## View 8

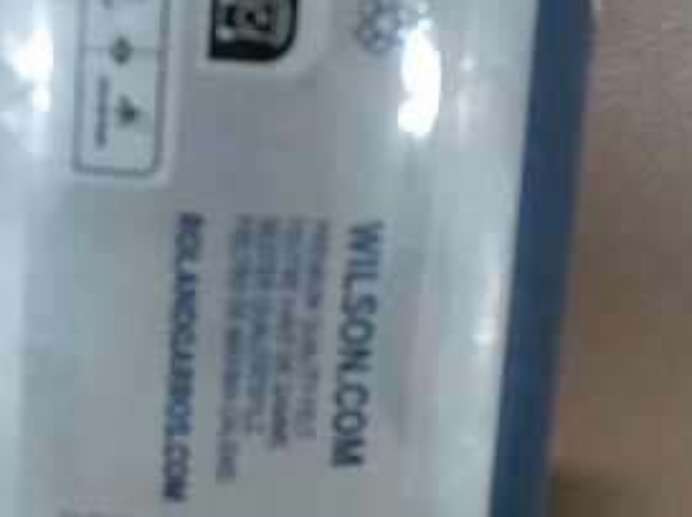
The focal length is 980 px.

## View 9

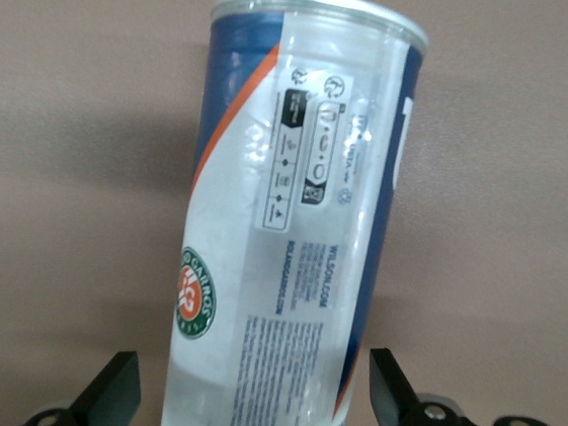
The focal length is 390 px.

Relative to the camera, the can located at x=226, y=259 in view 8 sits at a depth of 3.0 inches.
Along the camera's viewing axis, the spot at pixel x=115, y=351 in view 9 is 7.7 inches out.
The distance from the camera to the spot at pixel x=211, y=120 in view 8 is 2.9 inches.
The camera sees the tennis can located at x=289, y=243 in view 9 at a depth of 4.6 inches.
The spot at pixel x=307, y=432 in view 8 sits 3.1 inches from the camera.
